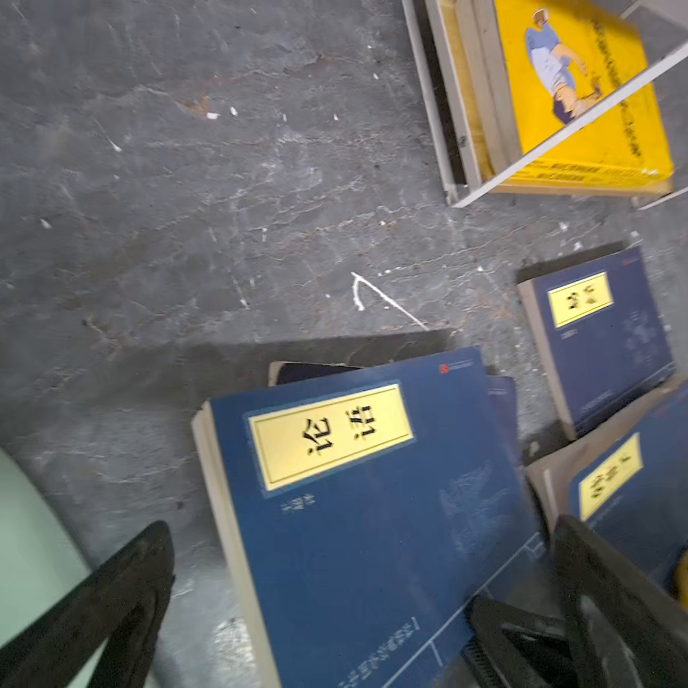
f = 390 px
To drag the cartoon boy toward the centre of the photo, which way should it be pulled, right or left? left
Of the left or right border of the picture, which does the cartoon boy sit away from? left
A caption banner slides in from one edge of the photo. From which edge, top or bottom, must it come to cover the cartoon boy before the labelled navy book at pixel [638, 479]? top
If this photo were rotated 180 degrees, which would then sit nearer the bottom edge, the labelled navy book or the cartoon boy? the cartoon boy
